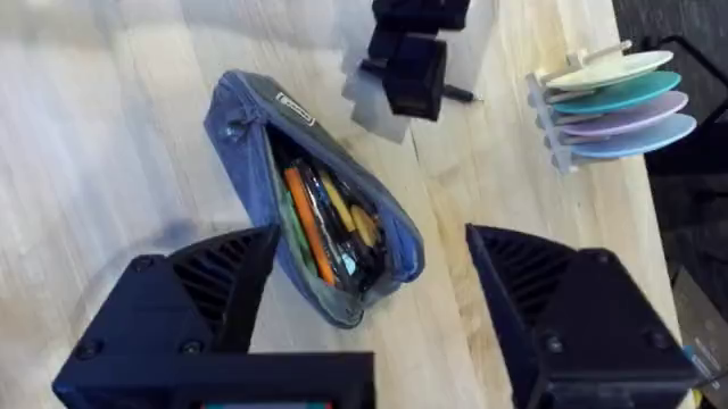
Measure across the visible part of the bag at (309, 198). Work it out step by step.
Physical span ≈ 23.0 cm
Opposite edges: (218, 84), (386, 295)
Span in pixels = √((386 − 218)² + (295 − 84)²) = 270 px
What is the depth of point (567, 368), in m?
0.103
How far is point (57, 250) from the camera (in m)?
0.333
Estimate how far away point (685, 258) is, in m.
1.802
